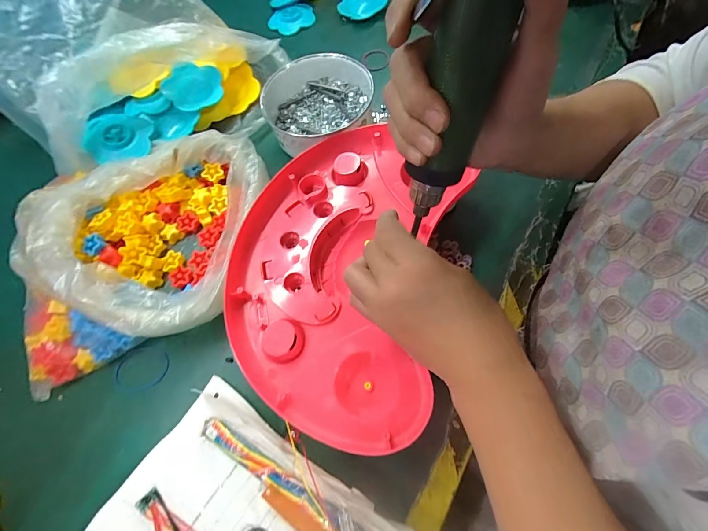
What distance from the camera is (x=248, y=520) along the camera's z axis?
28.7 centimetres

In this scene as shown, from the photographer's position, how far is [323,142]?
1.343ft

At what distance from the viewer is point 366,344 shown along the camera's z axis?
1.044ft

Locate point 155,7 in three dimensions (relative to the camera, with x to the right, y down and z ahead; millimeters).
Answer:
(-253, -329, 437)

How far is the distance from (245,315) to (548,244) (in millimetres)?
331

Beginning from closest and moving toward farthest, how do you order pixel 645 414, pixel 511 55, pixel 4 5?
pixel 645 414 → pixel 511 55 → pixel 4 5

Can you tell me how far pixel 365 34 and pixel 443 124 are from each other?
1.557 ft

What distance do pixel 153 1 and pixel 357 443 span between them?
56.3cm

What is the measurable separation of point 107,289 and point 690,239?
450mm

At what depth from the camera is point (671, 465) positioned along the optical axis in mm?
150

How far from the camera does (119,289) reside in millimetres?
347

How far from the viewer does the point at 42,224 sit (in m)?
0.350

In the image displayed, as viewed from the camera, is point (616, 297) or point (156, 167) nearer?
point (616, 297)

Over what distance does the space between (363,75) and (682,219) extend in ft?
1.285

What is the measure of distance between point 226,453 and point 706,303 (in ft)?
1.161

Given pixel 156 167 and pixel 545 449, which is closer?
pixel 545 449

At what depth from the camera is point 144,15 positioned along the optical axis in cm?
43.3

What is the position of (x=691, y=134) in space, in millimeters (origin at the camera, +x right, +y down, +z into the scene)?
(184, -72, 187)

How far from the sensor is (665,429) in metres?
0.155

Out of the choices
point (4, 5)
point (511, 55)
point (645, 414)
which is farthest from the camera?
point (4, 5)

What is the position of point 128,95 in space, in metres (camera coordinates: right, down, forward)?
(-0.293, -0.221, 0.445)

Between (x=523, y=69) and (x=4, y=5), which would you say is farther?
(x=4, y=5)

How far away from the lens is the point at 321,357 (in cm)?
32.5
